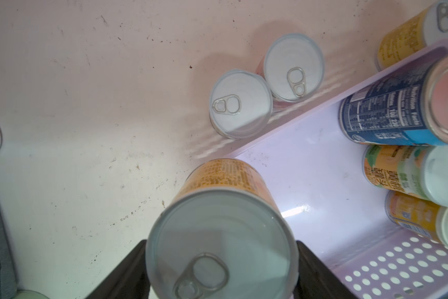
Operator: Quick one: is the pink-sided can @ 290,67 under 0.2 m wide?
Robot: yes
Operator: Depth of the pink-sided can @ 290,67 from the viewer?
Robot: 20.5 cm
